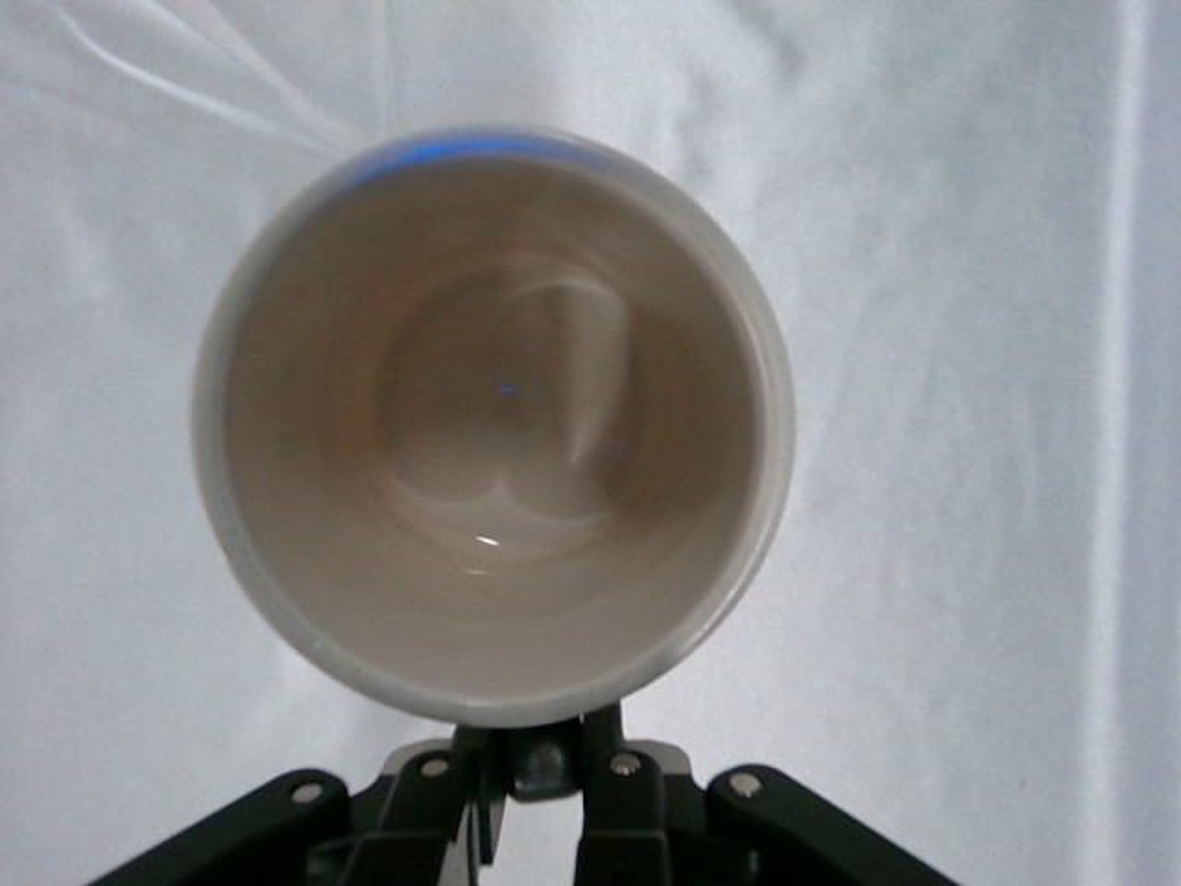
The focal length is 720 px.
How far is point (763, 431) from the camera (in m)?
0.143
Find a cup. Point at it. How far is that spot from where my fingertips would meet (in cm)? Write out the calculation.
Where the fingertips would meet: pixel (547, 705), depth ~ 16.4 cm
Cup: pixel (493, 419), depth ~ 19.4 cm
Forward = object depth - fingertip depth = 19.4 - 16.4 = 3.0 cm
Right of the fingertips ~ -1.7 cm
Down from the fingertips ~ -6.7 cm
Total distance = sqrt(forward**2 + right**2 + down**2) = sqrt(3.0**2 + (-1.7)**2 + (-6.7)**2) = 7.5 cm
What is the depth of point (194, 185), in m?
0.274
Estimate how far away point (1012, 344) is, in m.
0.302
